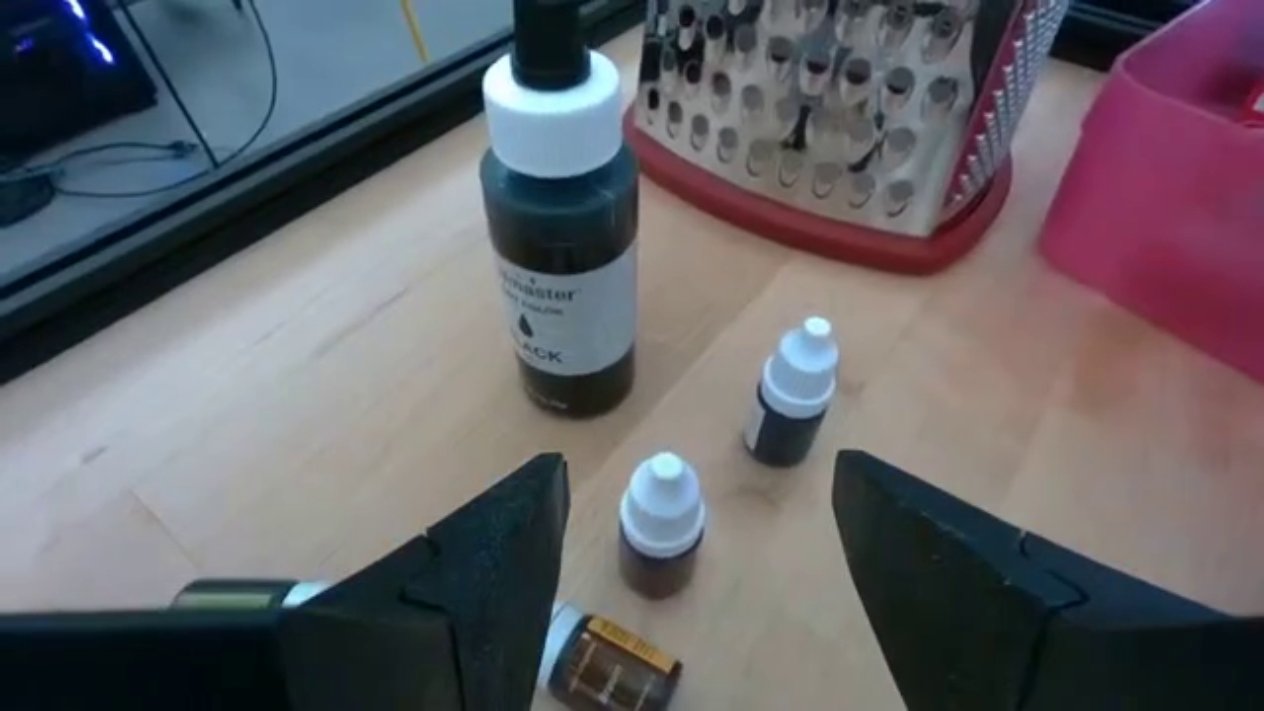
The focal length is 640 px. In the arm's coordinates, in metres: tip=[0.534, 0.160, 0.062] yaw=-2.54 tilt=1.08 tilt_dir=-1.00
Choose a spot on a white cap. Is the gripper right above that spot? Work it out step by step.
White cap: pixel (662, 524)
Where the gripper would land: (681, 544)
Error right in the image ≈ -0.005 m
Error up in the image ≈ 0.002 m
Image right, in the arm's axes = (cos(yaw), sin(yaw)) = (cos(-2.54), sin(-2.54)) = (-0.824, -0.566)
Image up, in the arm's axes = (-sin(yaw), cos(yaw)) = (0.566, -0.824)
Move = error right × image right + error up × image up = -0.005 × (-0.824, -0.566) + 0.002 × (0.566, -0.824) = (0.005, 0.001) m
Target = tip + move = (0.534, 0.160) + (0.005, 0.001) = (0.539, 0.161) m
Length of the move = √(0.005² + 0.001²) = 0.005 m
Lined up (within 0.02 m)? 0.005 < 0.02, so yes
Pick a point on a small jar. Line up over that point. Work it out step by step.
Small jar: pixel (601, 664)
Where the gripper would land: (681, 544)
Error right in the image ≈ -0.016 m
Error up in the image ≈ -0.018 m
Image right, in the arm's axes = (cos(yaw), sin(yaw)) = (cos(-2.54), sin(-2.54)) = (-0.824, -0.566)
Image up, in the arm's axes = (-sin(yaw), cos(yaw)) = (0.566, -0.824)
Move = error right × image right + error up × image up = -0.016 × (-0.824, -0.566) + (-0.018) × (0.566, -0.824) = (0.003, 0.024) m
Target = tip + move = (0.534, 0.160) + (0.003, 0.024) = (0.537, 0.184) m
Length of the move = √(0.003² + 0.024²) = 0.024 m
Lined up already (within 0.02 m)? 0.024 ≥ 0.02, so no
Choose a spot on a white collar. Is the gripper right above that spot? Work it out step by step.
White collar: pixel (553, 131)
Where the gripper would land: (681, 544)
Error right in the image ≈ -0.028 m
Error up in the image ≈ 0.053 m
Image right, in the arm's axes = (cos(yaw), sin(yaw)) = (cos(-2.54), sin(-2.54)) = (-0.824, -0.566)
Image up, in the arm's axes = (-sin(yaw), cos(yaw)) = (0.566, -0.824)
Move = error right × image right + error up × image up = -0.028 × (-0.824, -0.566) + 0.053 × (0.566, -0.824) = (0.053, -0.028) m
Target = tip + move = (0.534, 0.160) + (0.053, -0.028) = (0.587, 0.132) m
Length of the move = √(0.053² + (-0.028)²) = 0.060 m
Lined up (within 0.02 m)? 0.060 ≥ 0.02, so no
